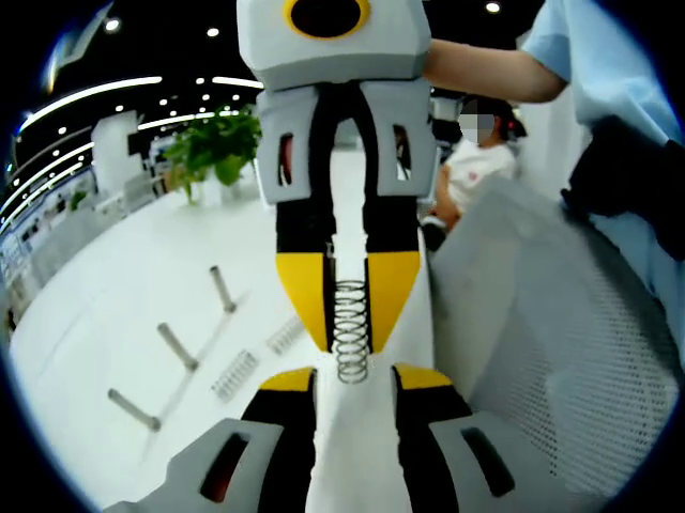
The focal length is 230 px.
the spot at (184, 118) z distance from camera: 3497 millimeters
distant one of the spot at (326, 441), the spot at (203, 167): the spot at (203, 167)
the spot at (257, 121) camera distance: 507 millimeters
camera proximity the spot at (352, 438) vs the spot at (437, 335): the spot at (352, 438)
